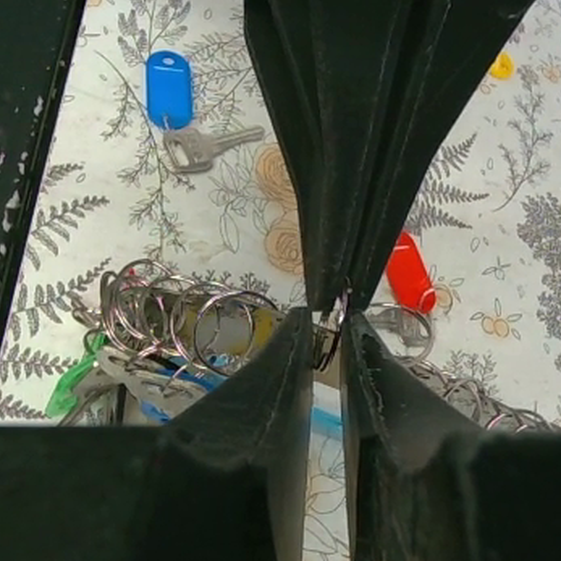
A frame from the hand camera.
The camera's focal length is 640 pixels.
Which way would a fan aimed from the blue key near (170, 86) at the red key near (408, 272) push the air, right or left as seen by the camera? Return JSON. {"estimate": "right"}
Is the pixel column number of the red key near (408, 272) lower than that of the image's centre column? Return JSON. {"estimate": "no"}
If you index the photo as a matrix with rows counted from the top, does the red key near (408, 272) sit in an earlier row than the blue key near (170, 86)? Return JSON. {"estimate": "no"}
